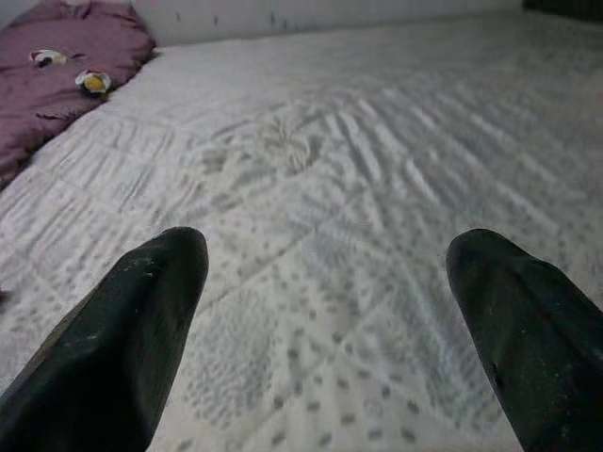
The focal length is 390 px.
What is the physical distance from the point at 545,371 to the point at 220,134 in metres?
0.58

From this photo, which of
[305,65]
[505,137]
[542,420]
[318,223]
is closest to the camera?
[542,420]

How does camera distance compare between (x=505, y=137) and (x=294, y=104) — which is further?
(x=294, y=104)

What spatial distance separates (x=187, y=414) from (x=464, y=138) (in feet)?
1.51

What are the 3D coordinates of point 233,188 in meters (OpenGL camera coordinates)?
(-0.083, 0.045, -0.454)

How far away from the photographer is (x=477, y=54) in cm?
87.1

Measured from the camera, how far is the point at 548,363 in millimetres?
63

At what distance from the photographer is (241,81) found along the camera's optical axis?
832 millimetres

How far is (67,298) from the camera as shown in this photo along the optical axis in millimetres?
327

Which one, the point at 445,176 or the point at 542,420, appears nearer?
the point at 542,420

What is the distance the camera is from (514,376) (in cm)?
7.3

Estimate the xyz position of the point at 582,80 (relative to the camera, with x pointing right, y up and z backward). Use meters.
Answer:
(0.493, 0.259, -0.674)

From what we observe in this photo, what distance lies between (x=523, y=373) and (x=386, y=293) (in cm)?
23.2

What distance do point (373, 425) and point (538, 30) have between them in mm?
1172

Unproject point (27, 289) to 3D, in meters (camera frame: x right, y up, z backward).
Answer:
(-0.246, -0.056, -0.342)

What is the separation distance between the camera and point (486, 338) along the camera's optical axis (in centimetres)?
8.3

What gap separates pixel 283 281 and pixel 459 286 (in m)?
0.23

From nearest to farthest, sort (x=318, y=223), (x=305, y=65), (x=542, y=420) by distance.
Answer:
1. (x=542, y=420)
2. (x=318, y=223)
3. (x=305, y=65)

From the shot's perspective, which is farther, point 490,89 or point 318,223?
point 490,89

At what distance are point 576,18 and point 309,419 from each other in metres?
1.32

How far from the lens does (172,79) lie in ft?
2.93

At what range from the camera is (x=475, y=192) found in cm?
40.4

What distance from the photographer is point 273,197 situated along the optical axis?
1.409 feet
